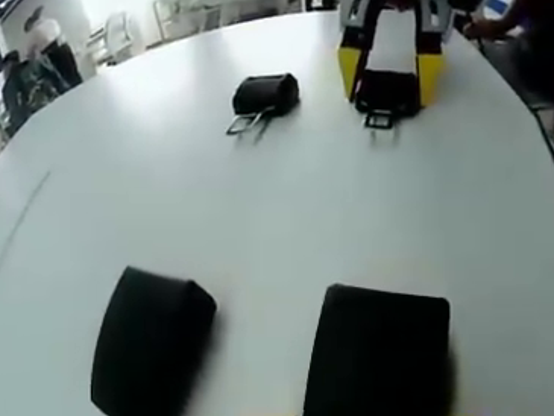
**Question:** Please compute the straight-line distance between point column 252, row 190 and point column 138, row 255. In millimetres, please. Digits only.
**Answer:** 86

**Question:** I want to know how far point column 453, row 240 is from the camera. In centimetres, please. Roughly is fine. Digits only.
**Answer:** 15

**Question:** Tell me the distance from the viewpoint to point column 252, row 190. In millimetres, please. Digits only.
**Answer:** 209

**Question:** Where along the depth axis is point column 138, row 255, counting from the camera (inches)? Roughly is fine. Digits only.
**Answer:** 8

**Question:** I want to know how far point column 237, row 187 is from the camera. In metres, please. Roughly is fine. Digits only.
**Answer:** 0.21

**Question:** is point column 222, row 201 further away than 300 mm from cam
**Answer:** No

